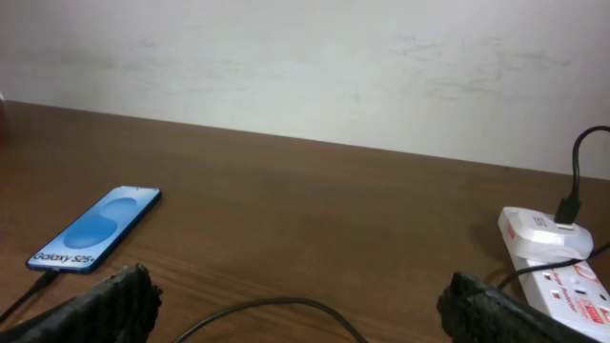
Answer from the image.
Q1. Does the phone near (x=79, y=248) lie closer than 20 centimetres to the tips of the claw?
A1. no

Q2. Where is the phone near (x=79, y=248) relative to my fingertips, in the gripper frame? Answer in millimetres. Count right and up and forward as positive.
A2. -249, -149, 201

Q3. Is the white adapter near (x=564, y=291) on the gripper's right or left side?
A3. right

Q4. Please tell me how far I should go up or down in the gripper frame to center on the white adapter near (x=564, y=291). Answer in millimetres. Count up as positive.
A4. -146

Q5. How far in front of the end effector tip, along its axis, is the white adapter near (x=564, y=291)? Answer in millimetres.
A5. 140

